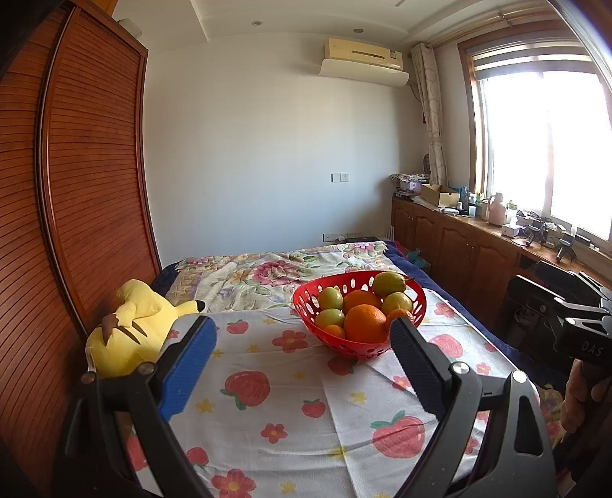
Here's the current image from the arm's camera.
Q1. Q: distance between point (x=316, y=340) and point (x=206, y=101)? I need it in m.
A1. 2.16 metres

Q2. What's the spatial distance between point (x=283, y=152) and point (x=303, y=171)? I need it in m.
A2. 0.26 metres

Q3. what is distance of point (x=283, y=152) to the camera
I need it in m.
A3. 1.98 metres

Q4. Find the depth of point (x=316, y=340). I need it in m.
A4. 0.44 metres

Q5. What distance separates point (x=404, y=147) from the camera? I need it in m.
A5. 2.12 metres

Q6. What's the depth to point (x=283, y=80)? I need it in m.
A6. 1.70 metres

